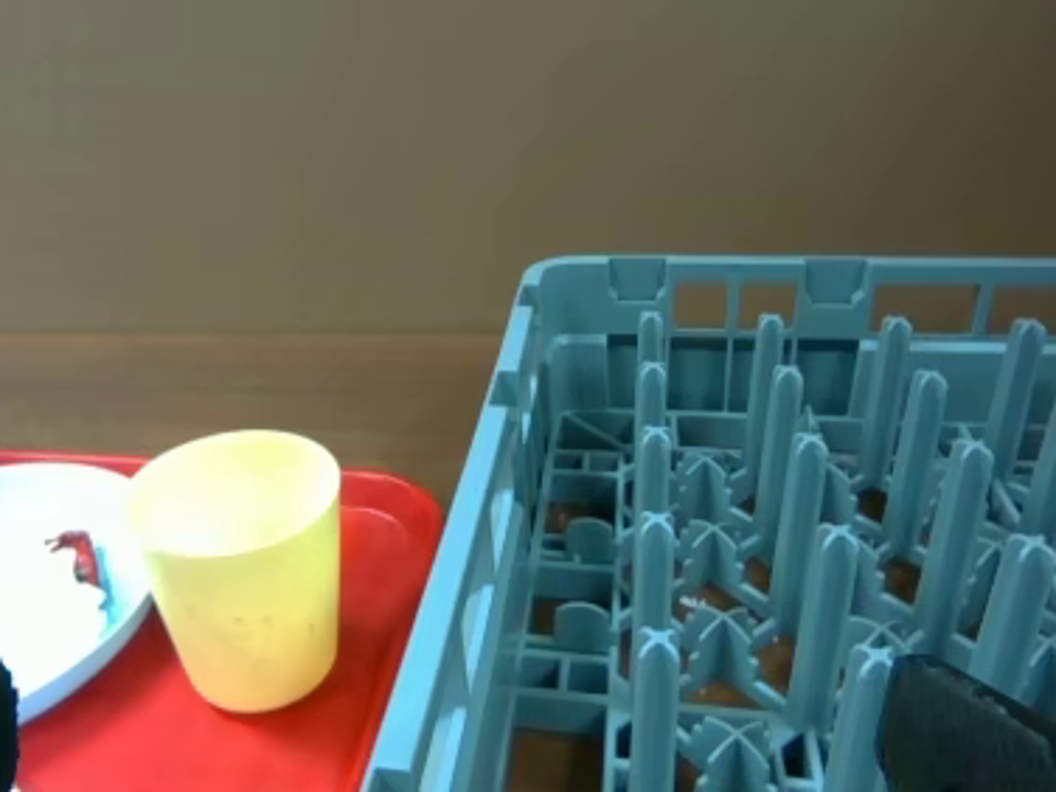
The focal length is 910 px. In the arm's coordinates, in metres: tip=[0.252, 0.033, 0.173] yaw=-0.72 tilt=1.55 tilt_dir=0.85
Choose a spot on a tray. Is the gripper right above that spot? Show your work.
Tray: at (178, 784)
Going straight down, the gripper lands: below the image
Error right in the image ≈ -0.103 m
Error up in the image ≈ 0.146 m
Image right, in the arm's axes = (cos(yaw), sin(yaw)) = (cos(-0.72), sin(-0.72)) = (0.752, -0.659)
Image up, in the arm's axes = (-sin(yaw), cos(yaw)) = (0.659, 0.752)
Move = error right × image right + error up × image up = -0.103 × (0.752, -0.659) + 0.146 × (0.659, 0.752) = (0.019, 0.178) m
Goal = tip + move = (0.252, 0.033) + (0.019, 0.178) = (0.271, 0.211) m
Distance to move = √(0.019² + 0.178²) = 0.179 m
Lined up (within 0.02 m)? 0.179 ≥ 0.02, so no
